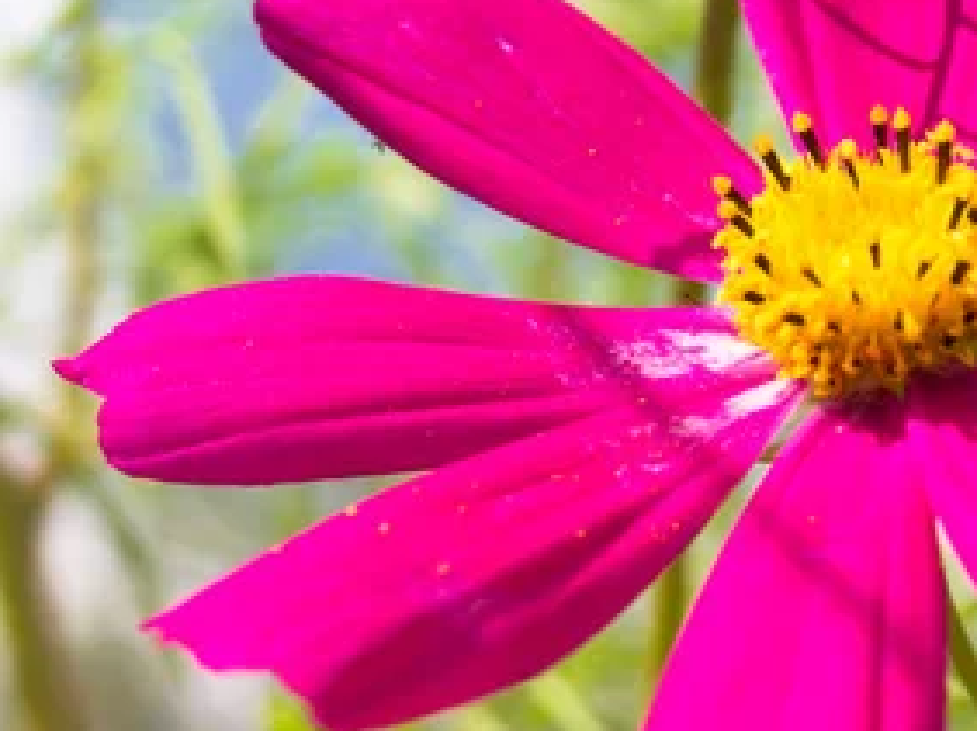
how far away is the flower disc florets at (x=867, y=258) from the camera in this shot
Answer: About 7.3in.
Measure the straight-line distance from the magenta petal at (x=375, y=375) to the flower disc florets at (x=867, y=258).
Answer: About 1.1in.
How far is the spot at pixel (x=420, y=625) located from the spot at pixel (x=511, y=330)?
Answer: About 1.0in.
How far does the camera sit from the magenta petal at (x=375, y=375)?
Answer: About 6.7in.
